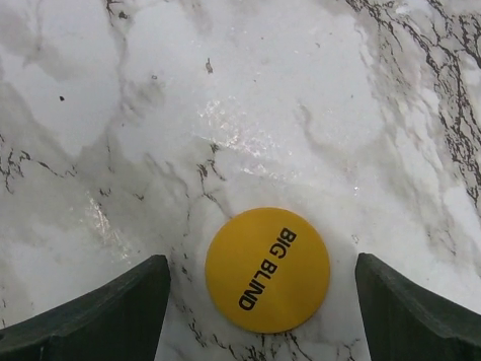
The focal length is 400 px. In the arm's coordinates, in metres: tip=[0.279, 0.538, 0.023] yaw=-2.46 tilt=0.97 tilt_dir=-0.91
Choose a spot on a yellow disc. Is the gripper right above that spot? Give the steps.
Yellow disc: at (267, 261)
Where the gripper would land: (261, 264)
Offset right in the image: about 0.003 m
Offset up in the image: about 0.002 m
Image right, in the arm's axes = (cos(yaw), sin(yaw)) = (cos(-2.46), sin(-2.46)) = (-0.777, -0.630)
Image up, in the arm's axes = (-sin(yaw), cos(yaw)) = (0.630, -0.777)
Move = offset right * image right + offset up * image up = 0.003 * (-0.777, -0.630) + 0.002 * (0.630, -0.777) = (-0.001, -0.003) m
Target = tip + move = (0.279, 0.538) + (-0.001, -0.003) = (0.278, 0.535) m
Distance to move = sqrt((-0.001)^2 + (-0.003)^2) = 0.003 m
Lined up (within 0.02 m)? 0.003 < 0.02, so yes
